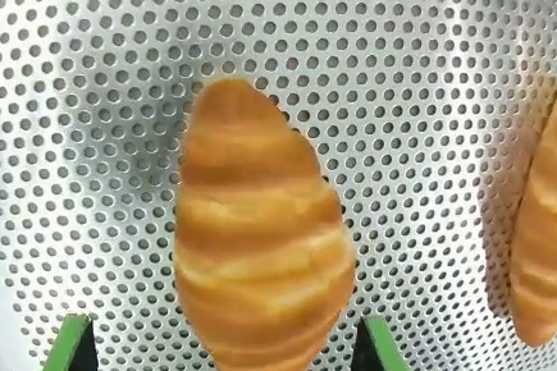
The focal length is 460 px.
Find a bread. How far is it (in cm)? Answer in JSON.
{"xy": [265, 252], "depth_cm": 15.1}
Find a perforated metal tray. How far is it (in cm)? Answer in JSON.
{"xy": [412, 18], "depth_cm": 16.8}
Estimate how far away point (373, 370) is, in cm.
11.3
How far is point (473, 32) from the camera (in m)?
0.17
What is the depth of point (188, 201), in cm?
15.7
